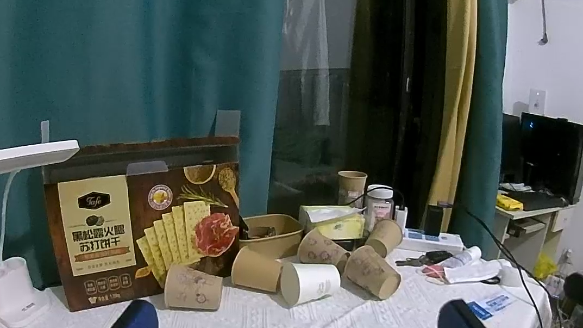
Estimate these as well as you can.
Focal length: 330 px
Question: In the camera image, the white cup seen at (305, 282) is absent from which side of the white desk lamp: right or left? Answer in JSON.
Answer: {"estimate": "left"}

Question: Is it untrue that the white desk lamp is not left of the white cup seen at (305, 282)? Answer in JSON.
Answer: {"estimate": "yes"}

